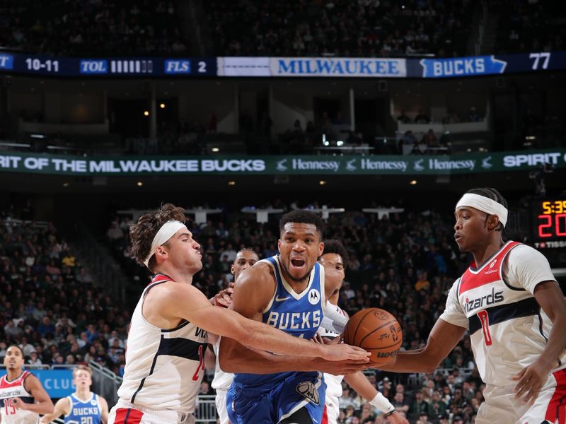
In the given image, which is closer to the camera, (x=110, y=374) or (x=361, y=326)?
(x=361, y=326)

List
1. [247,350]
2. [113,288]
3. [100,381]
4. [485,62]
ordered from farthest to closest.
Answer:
[485,62] > [113,288] > [100,381] > [247,350]

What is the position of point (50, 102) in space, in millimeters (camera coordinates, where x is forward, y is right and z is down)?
(31906, -9326, -4386)

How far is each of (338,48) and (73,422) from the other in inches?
829

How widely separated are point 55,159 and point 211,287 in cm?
836

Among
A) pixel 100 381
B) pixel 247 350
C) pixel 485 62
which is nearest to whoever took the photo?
pixel 247 350

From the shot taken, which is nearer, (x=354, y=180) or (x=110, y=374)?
(x=110, y=374)

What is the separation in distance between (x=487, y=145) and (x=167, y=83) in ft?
40.8

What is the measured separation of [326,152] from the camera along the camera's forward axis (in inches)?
1120

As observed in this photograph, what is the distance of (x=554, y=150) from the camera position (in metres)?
27.2

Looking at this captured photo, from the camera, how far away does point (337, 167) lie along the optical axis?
92.5 ft

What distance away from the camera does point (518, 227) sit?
21.8 m

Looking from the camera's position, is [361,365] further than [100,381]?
No

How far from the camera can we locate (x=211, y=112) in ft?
107

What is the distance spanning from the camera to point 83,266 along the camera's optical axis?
2664 centimetres

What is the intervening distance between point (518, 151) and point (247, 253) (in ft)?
71.9

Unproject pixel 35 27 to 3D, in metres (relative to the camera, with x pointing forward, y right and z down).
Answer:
(30.28, -9.44, -7.02)

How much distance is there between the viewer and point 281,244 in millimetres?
5887

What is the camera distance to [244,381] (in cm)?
589

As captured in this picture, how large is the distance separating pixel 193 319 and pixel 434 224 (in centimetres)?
2359

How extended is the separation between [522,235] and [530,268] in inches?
707

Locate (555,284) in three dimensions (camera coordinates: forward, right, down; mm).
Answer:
(5234, 1791, 477)

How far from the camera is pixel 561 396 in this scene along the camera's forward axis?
17.5 ft
